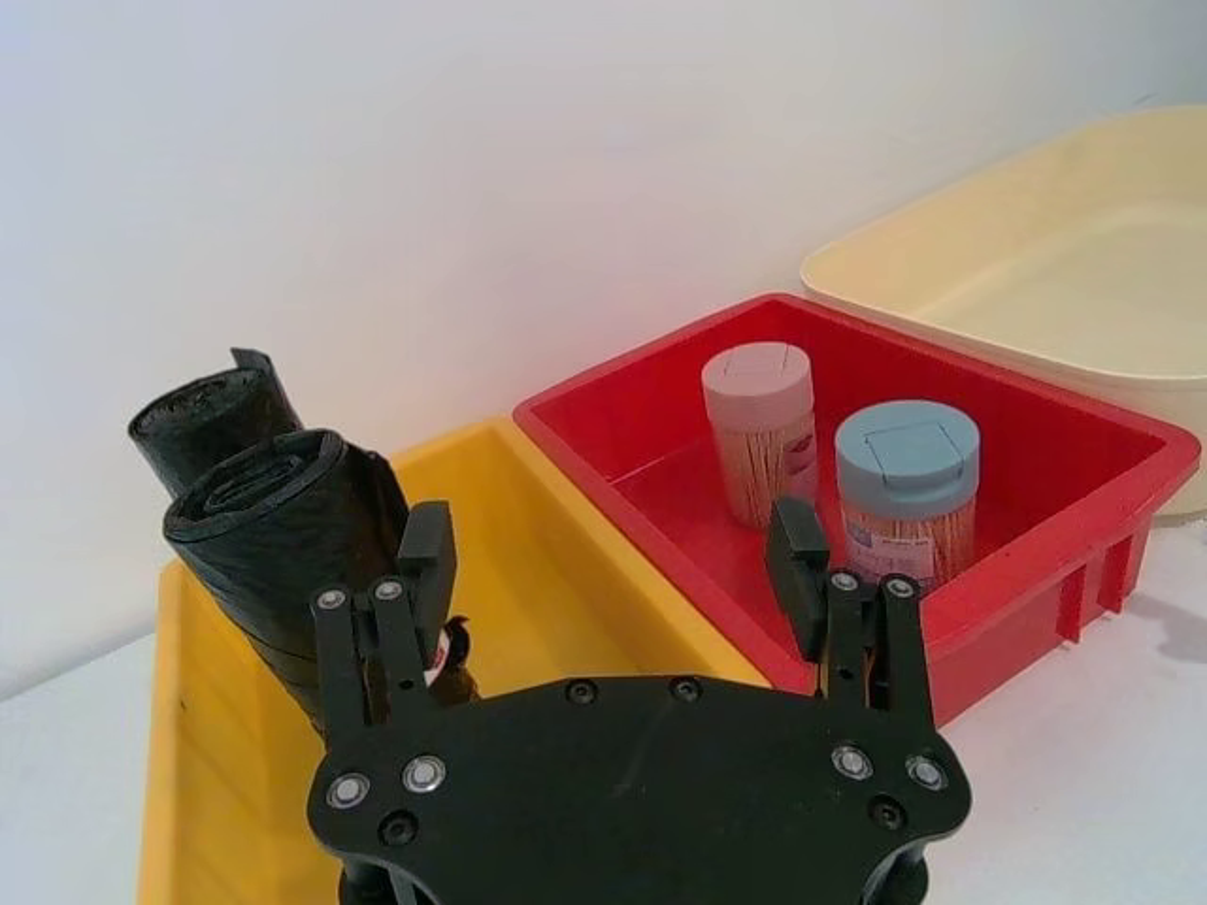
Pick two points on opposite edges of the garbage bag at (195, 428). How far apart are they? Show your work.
True size ~ 4.7 cm
Edge pixels: (145, 456), (280, 381)
Size in pixels = sqrt((280 - 145)**2 + (456 - 381)**2) = 154 px
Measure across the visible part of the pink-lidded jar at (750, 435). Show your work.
True size ~ 4.6 cm
Edge pixels: (715, 440), (814, 428)
Size in pixels = sqrt((814 - 715)**2 + (440 - 428)**2) = 100 px
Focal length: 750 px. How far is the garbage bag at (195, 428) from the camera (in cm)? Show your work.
Depth = focal length * true size / size in pixels = 750 * 4.7 / 154 = 22.9 cm
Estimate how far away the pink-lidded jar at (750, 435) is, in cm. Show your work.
Depth = focal length * true size / size in pixels = 750 * 4.6 / 100 = 34.5 cm
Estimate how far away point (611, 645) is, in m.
0.329
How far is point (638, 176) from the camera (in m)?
0.462
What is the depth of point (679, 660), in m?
0.244
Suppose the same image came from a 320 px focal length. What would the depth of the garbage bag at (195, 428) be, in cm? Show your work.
Depth = focal length * true size / size in pixels = 320 * 4.7 / 154 = 9.8 cm
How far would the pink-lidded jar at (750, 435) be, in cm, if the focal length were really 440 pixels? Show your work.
Depth = focal length * true size / size in pixels = 440 * 4.6 / 100 = 20.2 cm
